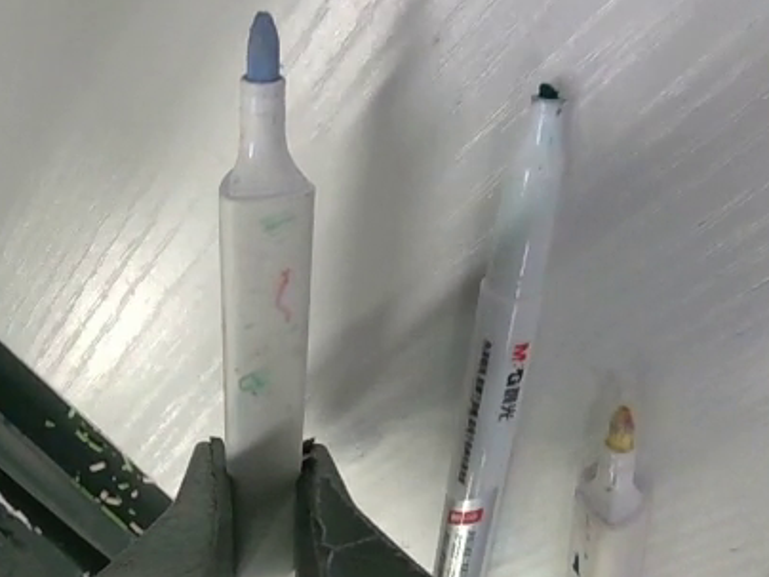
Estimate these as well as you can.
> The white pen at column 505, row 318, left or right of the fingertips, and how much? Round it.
Best guess: 4 centimetres right.
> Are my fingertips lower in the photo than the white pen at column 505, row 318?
Yes.
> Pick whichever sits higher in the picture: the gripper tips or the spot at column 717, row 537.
In the picture, the gripper tips appear higher than the spot at column 717, row 537.
